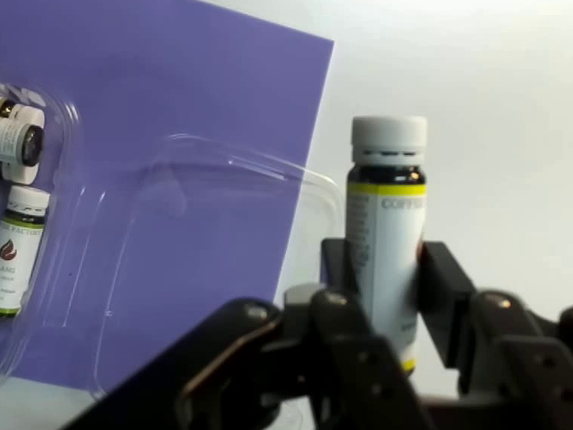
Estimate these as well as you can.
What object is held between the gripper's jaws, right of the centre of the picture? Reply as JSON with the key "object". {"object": "small bottle"}
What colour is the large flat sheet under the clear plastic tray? Purple
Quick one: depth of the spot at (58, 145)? 34.5 cm
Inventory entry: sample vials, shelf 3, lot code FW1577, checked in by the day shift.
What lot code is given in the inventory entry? The lot code in the entry is FW1577.
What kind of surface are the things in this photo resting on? They are on a plain white surface that is partly covered by a flat coloured sheet.
